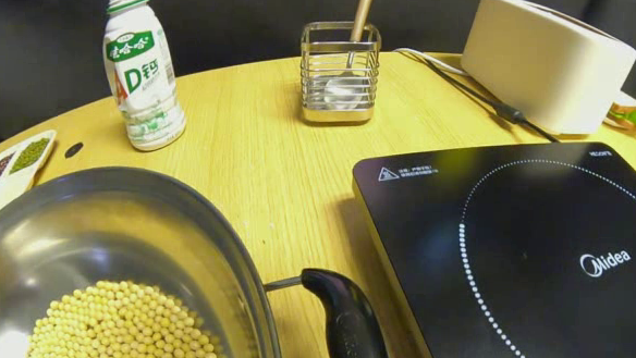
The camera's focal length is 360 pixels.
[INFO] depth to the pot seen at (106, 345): 17.7 cm.
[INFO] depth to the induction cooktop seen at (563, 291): 14.2 cm.
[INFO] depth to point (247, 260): 14.1 cm.
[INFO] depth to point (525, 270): 15.5 cm.
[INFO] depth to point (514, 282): 15.1 cm.
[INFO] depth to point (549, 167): 22.2 cm.
